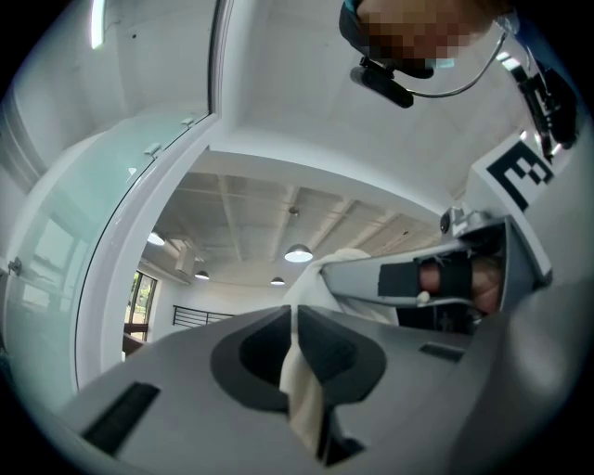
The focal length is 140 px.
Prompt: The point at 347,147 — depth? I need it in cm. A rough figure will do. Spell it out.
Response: One hundred thirty-seven centimetres

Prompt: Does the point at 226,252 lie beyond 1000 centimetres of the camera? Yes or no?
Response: No

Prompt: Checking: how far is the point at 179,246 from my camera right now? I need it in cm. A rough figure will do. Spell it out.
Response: Two hundred sixty-seven centimetres

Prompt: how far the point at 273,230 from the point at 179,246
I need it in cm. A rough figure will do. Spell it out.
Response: Two hundred fifty-one centimetres

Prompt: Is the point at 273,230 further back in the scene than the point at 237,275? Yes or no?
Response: No

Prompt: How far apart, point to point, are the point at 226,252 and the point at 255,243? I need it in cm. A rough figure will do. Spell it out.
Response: One hundred twenty-seven centimetres

